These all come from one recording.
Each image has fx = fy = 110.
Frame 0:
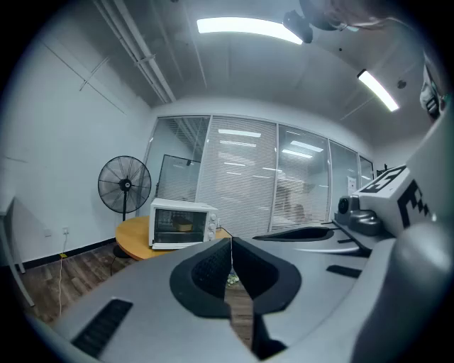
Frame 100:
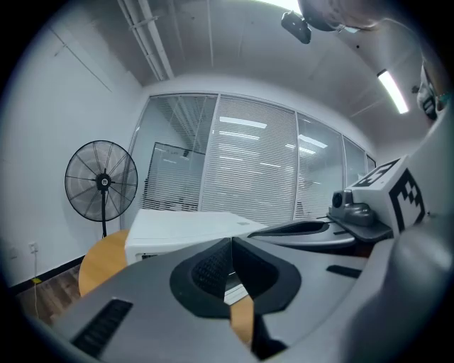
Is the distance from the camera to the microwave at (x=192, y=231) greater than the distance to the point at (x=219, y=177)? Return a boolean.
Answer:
False
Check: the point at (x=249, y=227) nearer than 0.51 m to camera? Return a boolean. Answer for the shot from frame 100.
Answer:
True
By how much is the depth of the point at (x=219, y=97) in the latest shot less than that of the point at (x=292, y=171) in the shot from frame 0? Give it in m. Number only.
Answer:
0.29
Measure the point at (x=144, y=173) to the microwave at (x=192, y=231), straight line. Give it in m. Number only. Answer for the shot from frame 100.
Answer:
1.37
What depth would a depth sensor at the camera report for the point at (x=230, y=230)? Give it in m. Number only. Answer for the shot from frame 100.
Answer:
0.30
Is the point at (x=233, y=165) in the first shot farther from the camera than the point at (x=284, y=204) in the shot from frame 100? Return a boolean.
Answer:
True
